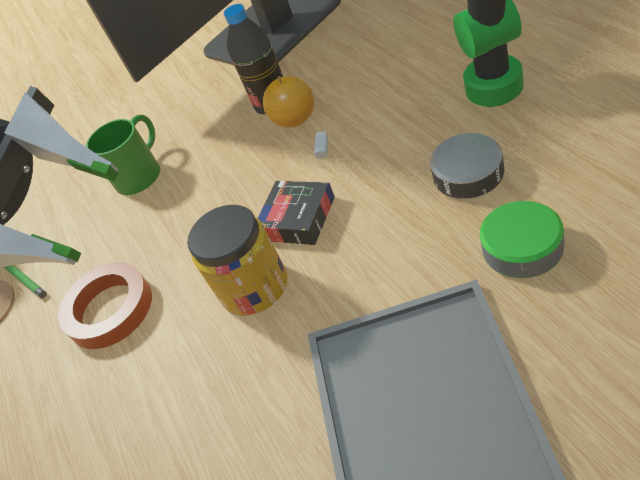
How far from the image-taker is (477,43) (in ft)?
2.705

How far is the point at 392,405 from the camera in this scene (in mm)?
658

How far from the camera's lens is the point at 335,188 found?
2.897 ft

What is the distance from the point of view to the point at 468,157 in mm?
801

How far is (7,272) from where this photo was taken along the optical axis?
963 mm

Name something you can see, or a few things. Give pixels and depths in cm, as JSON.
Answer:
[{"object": "can", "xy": [522, 239], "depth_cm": 70.2}, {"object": "plug", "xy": [321, 145], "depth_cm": 92.8}]

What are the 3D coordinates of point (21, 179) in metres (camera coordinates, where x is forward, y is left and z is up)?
(0.456, 0.200, 0.041)

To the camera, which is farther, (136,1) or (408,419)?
(136,1)

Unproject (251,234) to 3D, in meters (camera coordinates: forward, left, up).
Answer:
(0.719, 0.072, 0.006)

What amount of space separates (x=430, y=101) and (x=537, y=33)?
7.51 inches

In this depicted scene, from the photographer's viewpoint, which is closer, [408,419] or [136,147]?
[408,419]

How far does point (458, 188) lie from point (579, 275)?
0.171 meters

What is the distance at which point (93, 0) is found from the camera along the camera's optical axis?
0.926 m

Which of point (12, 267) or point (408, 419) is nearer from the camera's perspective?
point (408, 419)

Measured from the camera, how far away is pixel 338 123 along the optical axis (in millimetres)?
968

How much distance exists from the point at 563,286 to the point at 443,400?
174 mm

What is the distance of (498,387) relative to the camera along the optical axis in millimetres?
639

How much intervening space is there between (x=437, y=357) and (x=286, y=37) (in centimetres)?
67.2
